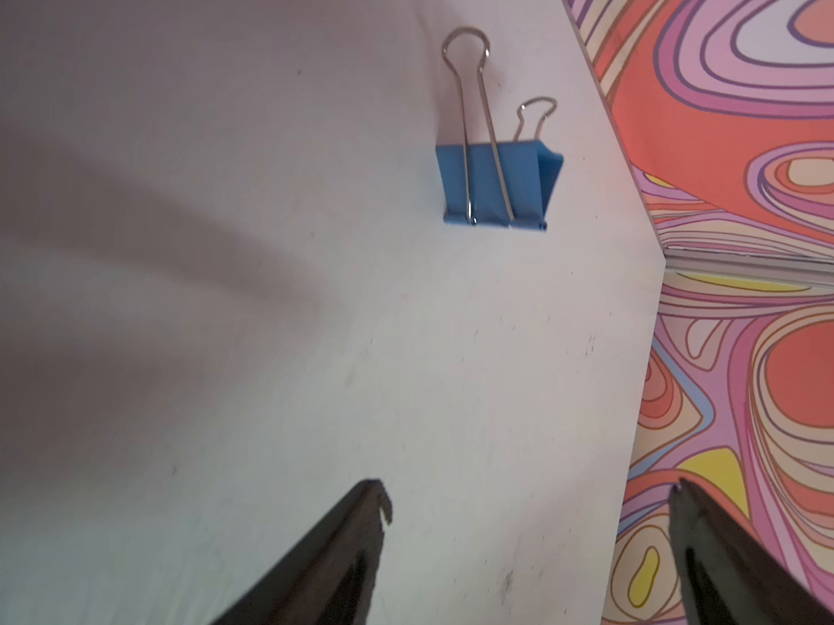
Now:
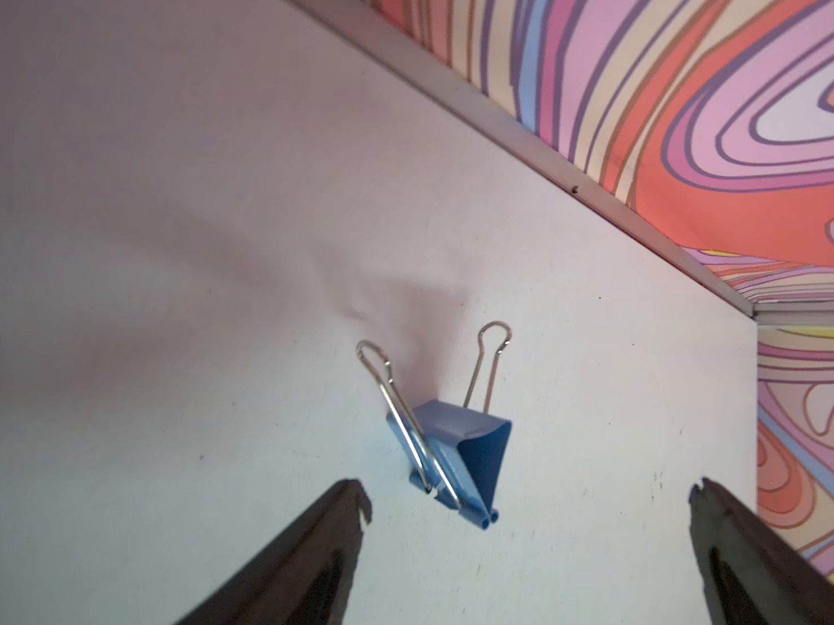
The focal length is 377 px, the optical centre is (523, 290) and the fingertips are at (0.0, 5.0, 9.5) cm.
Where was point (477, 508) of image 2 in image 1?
[531, 216]
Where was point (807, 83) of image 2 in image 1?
[786, 0]
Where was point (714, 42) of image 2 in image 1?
out of view
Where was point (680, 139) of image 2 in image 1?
[676, 32]
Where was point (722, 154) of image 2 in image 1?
[702, 61]
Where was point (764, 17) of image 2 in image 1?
out of view
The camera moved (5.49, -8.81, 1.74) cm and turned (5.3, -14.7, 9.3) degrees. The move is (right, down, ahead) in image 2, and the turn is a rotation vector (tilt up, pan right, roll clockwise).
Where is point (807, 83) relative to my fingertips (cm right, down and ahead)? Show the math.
Match in image 1: (786, 0)
Lens distortion: small
Corrected for the turn = (786, 0) rotated by (-5.3, 14.7, -9.3) degrees = (871, -56)
Disparity in y = -56 - 83 = -139 px
Pixels from centre = -56 - 290 = -346 px
Depth = (focal length × move down - pixels from centre × move ahead) / disparity = (377 × (-8.81) - (-346) × 1.74) / (-139) = (-3321.37 - (-602.04)) / (-139) = -2719.33 / (-139) = 19.6 cm
Right of the camera ≈ 14.8 cm
Down from the camera ≈ -10.1 cm
From the fingertips = (right, down, depth) - fingertips = (14.8, -10.1, 19.6) - (0.0, 5.0, 9.5) = (14.8, -15.1, 10.1) cm
Is that point where the fingertips would close? no
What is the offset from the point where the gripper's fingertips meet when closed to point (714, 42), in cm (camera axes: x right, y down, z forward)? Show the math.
Match in image 1: out of view, so can't triangulate
Depth ≈ 18.2 cm
Right of the camera ≈ 9.2 cm
Down from the camera ≈ -11.2 cm
From the fingertips = (right, down, depth) - fingertips = (9.2, -11.2, 18.2) - (0.0, 5.0, 9.5) = (9.2, -16.2, 8.7) cm
Is that point where the fingertips would close? no
